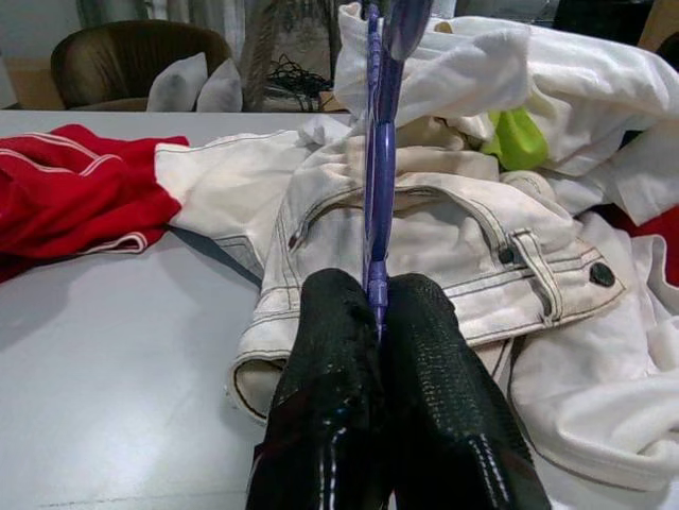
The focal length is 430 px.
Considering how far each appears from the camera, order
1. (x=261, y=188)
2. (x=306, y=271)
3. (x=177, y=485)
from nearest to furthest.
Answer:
1. (x=177, y=485)
2. (x=306, y=271)
3. (x=261, y=188)

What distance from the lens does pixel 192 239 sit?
0.38 metres

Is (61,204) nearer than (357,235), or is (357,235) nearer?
(357,235)

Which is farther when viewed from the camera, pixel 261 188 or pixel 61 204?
pixel 261 188

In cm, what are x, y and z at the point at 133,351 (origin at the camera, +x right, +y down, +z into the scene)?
(-13.1, 6.2, 26.6)

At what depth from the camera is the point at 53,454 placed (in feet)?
0.68

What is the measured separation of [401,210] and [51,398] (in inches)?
8.83

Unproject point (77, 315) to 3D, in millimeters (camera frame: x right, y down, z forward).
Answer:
(-181, 44, 291)

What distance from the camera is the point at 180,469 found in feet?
0.66

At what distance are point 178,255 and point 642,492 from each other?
335 millimetres

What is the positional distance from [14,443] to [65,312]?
10.1cm

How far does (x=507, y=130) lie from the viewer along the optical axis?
325mm

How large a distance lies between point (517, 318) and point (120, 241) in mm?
307

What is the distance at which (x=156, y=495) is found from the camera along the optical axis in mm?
192

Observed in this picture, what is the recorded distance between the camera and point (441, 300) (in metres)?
0.08

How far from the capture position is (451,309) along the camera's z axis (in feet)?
0.27

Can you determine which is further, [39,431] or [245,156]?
[245,156]

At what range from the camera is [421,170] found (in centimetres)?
29.7

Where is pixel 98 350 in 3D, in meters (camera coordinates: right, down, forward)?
(-0.152, 0.061, 0.265)

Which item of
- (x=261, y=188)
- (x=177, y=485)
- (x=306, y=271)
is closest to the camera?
(x=177, y=485)

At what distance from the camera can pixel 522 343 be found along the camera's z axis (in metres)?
0.25

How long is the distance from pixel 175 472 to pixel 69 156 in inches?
11.01

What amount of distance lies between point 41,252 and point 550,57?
1.340 feet
